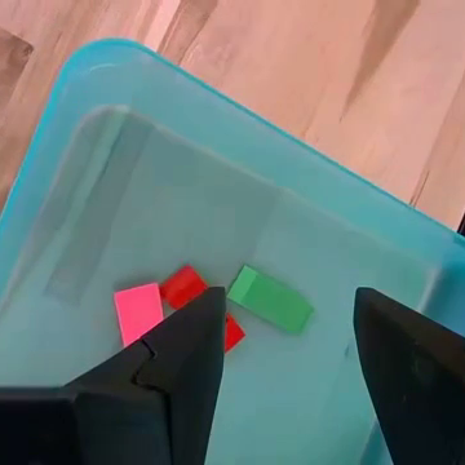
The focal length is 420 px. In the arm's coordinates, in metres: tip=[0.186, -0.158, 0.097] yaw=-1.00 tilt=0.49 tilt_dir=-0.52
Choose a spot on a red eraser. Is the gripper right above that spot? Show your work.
Red eraser: at (182, 288)
Spot straight below the gripper: (181, 247)
Gap right in the picture: about -0.001 m
Gap up in the picture: about -0.021 m
Picture right, in the arm's axes = (cos(yaw), sin(yaw)) = (cos(-1.00), sin(-1.00)) = (0.540, -0.841)
Picture up, in the arm's axes = (-sin(yaw), cos(yaw)) = (0.841, 0.540)
Move = gap right * picture right + gap up * picture up = -0.001 * (0.540, -0.841) + (-0.021) * (0.841, 0.540) = (-0.018, -0.010) m
New position = tip + move = (0.186, -0.158) + (-0.018, -0.010) = (0.168, -0.168) m
Distance to move = sqrt((-0.018)^2 + (-0.010)^2) = 0.021 m
Lined up (within 0.02 m)? 0.021 >= 0.02, so no
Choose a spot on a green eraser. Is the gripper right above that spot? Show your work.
Green eraser: at (257, 292)
Spot straight below the gripper: (181, 247)
Gap right in the picture: about 0.039 m
Gap up in the picture: about -0.028 m
Picture right, in the arm's axes = (cos(yaw), sin(yaw)) = (cos(-1.00), sin(-1.00)) = (0.540, -0.841)
Picture up, in the arm's axes = (-sin(yaw), cos(yaw)) = (0.841, 0.540)
Move = gap right * picture right + gap up * picture up = 0.039 * (0.540, -0.841) + (-0.028) * (0.841, 0.540) = (-0.002, -0.048) m
New position = tip + move = (0.186, -0.158) + (-0.002, -0.048) = (0.184, -0.206) m
Distance to move = sqrt((-0.002)^2 + (-0.048)^2) = 0.048 m
Lined up (within 0.02 m)? 0.048 >= 0.02, so no
